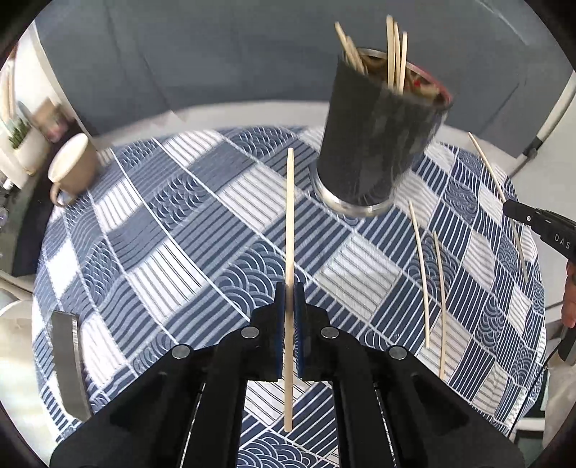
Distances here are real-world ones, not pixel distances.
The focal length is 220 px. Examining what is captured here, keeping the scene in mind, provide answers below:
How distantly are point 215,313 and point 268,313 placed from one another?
0.14 metres

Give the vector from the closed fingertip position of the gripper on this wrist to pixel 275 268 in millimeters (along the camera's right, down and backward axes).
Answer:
(-13, 0, -96)

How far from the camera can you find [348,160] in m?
0.20

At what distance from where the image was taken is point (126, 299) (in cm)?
19.7

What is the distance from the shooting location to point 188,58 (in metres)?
0.24

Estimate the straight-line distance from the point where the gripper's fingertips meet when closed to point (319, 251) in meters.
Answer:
0.11

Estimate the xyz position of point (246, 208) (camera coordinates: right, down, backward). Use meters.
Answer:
(-0.049, -0.030, -0.254)

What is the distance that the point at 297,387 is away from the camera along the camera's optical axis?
175 mm

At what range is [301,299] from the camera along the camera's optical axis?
0.327 feet

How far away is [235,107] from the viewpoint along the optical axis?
34.1cm

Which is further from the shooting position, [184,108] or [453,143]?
[453,143]

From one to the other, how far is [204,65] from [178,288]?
0.33 meters

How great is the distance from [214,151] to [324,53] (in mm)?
228

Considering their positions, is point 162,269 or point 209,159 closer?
point 162,269

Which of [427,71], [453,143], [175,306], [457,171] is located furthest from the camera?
[453,143]

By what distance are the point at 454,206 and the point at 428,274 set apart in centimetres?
13.9

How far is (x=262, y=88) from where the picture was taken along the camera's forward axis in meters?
0.31

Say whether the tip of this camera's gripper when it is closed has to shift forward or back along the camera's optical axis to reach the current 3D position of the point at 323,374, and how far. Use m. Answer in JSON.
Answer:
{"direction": "back", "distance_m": 0.068}

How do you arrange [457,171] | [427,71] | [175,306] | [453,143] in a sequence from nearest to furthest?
1. [175,306]
2. [427,71]
3. [457,171]
4. [453,143]

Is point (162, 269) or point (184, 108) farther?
point (184, 108)

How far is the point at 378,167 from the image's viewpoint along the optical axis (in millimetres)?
193

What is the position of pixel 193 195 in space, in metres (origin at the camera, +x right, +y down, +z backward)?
(-0.118, -0.049, -0.259)

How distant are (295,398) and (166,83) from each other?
18.74 inches

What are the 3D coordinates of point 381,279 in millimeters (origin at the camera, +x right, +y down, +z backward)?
(103, 50, -226)

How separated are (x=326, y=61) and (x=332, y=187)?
0.709ft

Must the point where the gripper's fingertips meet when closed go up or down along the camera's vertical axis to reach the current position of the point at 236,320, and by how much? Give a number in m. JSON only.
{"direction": "down", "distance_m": 0.050}

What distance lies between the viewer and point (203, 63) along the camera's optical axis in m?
0.25
